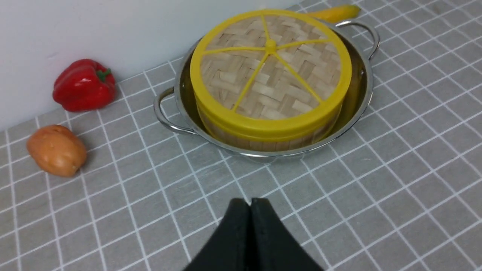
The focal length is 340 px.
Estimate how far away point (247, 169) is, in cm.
47.0
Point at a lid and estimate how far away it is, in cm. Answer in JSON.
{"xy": [272, 63], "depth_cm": 43.7}
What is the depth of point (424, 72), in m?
0.549
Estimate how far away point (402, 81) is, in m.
0.542
